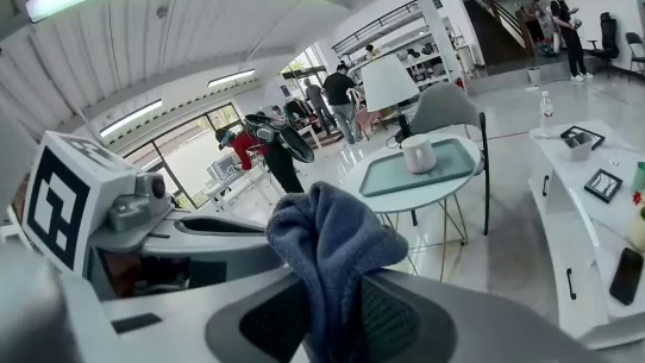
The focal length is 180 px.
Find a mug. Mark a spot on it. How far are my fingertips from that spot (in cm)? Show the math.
Where the fingertips would meet: at (318, 260), depth ≈ 10.7 cm
Mug: at (415, 148), depth ≈ 45.1 cm
Ahead = object depth - fingertip depth = 45.1 - 10.7 = 34.4 cm
Right of the fingertips ≈ 23.8 cm
Down from the fingertips ≈ -12.7 cm
Distance = sqrt(ahead^2 + right^2 + down^2) = sqrt(34.4^2 + 23.8^2 + (-12.7)^2) = 43.7 cm
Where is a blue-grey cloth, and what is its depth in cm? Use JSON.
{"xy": [326, 235], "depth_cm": 9.6}
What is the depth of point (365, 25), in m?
3.489
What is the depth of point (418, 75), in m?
2.948
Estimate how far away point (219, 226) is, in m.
0.146
